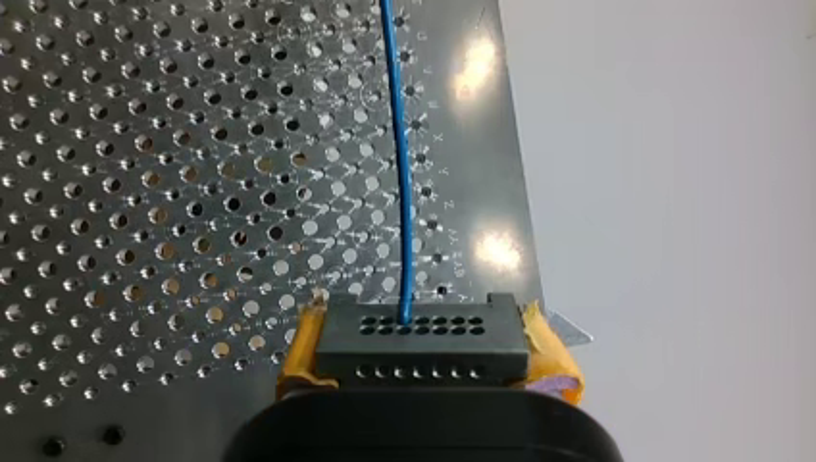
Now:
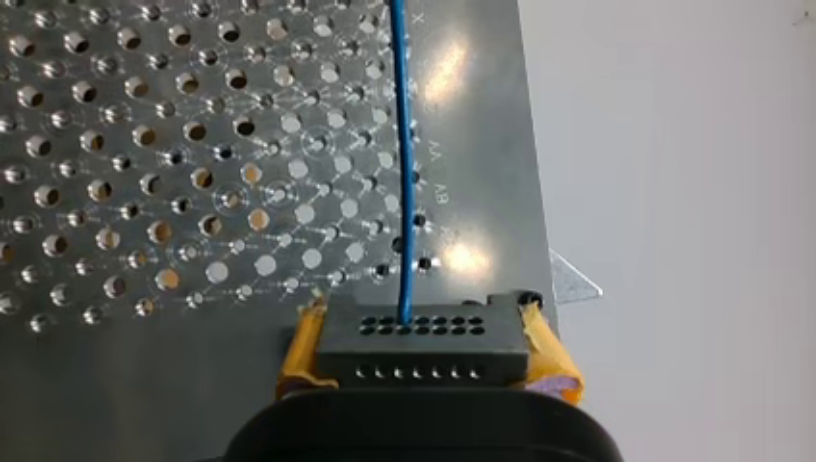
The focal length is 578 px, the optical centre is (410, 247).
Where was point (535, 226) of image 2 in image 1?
[535, 291]
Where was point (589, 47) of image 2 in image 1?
[577, 142]
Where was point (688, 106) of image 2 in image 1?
[662, 184]
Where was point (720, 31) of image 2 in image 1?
[689, 121]
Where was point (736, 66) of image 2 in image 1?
[703, 148]
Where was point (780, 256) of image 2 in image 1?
[746, 303]
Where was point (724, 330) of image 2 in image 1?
[698, 365]
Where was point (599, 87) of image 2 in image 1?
[586, 174]
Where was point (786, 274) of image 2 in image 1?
[752, 317]
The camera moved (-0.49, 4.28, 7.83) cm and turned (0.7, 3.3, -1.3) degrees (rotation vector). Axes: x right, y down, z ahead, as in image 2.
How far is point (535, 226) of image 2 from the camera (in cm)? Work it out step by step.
In image 1: (535, 291)
Lens distortion: small
With the camera's turn undone = (535, 291) rotated by (-0.7, -3.3, 1.3) degrees = (500, 300)
Parallax in y = 300 - 226 = 74 px
Pixels from centre = 300 - 247 = 53 px
Depth = (focal length * move down - pixels from centre * move ahead) / parallax = (578 * 4.28 - 53 * 7.83) / 74 = (2473.84 - 414.99) / 74 = 2058.85 / 74 = 27.8 cm
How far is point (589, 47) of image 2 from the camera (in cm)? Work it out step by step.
In image 1: (577, 142)
Lens distortion: small
With the camera's turn undone = (577, 142) rotated by (-0.7, -3.3, 1.3) degrees = (543, 154)
Parallax in y = 154 - 47 = 107 px
Pixels from centre = 154 - 247 = -93 px
Depth = (focal length * move down - pixels from centre * move ahead) / parallax = (578 * 4.28 - (-93) * 7.83) / 107 = (2473.84 - (-728.19)) / 107 = 3202.03 / 107 = 29.9 cm
